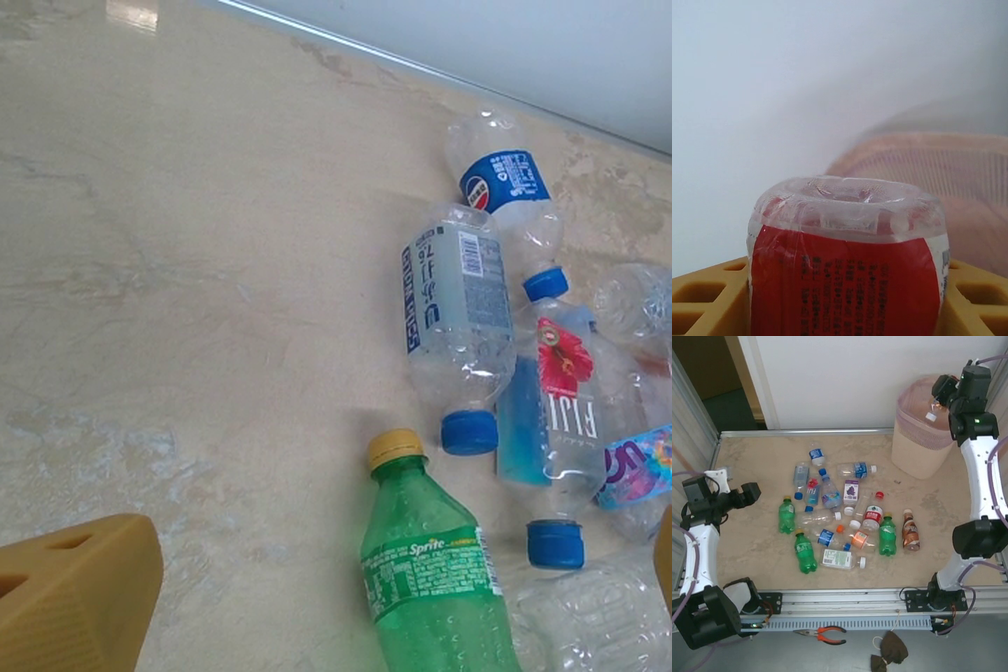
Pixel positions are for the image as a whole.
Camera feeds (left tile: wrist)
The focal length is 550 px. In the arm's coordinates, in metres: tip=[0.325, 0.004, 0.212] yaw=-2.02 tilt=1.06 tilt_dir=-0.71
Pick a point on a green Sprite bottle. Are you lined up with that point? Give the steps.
Green Sprite bottle: pixel (439, 581)
Spot straight below the gripper: (219, 611)
Error right in the image ≈ 0.084 m
Error up in the image ≈ 0.013 m
Image right, in the arm's axes = (cos(yaw), sin(yaw)) = (cos(-2.02), sin(-2.02)) = (-0.434, -0.901)
Image up, in the arm's axes = (-sin(yaw), cos(yaw)) = (0.901, -0.434)
Move = error right × image right + error up × image up = 0.084 × (-0.434, -0.901) + 0.013 × (0.901, -0.434) = (-0.025, -0.081) m
New position = tip + move = (0.325, 0.004) + (-0.025, -0.081) = (0.300, -0.077) m
Distance to move = √((-0.025)² + (-0.081)²) = 0.085 m
Lined up (within 0.02 m)? 0.085 ≥ 0.02, so no
